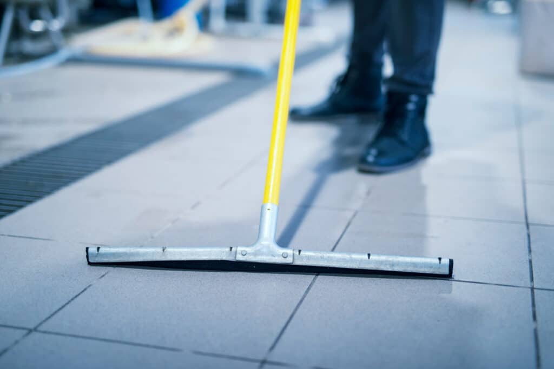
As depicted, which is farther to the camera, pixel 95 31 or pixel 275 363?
pixel 95 31

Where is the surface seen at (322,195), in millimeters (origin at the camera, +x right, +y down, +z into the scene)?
(99, 25, 1469)

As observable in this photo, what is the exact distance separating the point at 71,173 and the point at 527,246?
105 cm

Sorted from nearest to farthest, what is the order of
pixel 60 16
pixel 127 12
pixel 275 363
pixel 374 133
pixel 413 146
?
pixel 275 363 → pixel 413 146 → pixel 374 133 → pixel 60 16 → pixel 127 12

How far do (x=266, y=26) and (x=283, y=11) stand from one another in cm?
89

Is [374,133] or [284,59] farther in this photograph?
[374,133]

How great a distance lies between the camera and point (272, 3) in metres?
6.20

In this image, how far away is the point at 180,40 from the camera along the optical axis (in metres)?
3.72

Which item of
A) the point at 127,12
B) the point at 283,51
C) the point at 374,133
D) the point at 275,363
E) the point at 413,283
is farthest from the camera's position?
the point at 127,12

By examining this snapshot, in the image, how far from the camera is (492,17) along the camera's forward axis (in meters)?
6.66

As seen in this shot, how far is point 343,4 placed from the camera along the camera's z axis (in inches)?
314

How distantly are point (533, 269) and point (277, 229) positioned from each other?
46cm

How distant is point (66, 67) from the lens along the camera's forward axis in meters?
3.27

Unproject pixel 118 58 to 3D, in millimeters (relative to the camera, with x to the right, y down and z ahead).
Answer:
(-816, -651, 3461)

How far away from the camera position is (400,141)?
1670mm

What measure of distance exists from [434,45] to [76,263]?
1.05 metres

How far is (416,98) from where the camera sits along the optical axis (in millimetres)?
1726

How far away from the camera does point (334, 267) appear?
1.03m

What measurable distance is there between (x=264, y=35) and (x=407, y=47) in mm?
3142

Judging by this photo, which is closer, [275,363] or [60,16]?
[275,363]

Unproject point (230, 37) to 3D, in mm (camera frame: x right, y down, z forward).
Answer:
(-325, -1035, 4734)

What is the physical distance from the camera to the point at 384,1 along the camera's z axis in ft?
6.60

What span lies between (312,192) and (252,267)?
1.52 ft
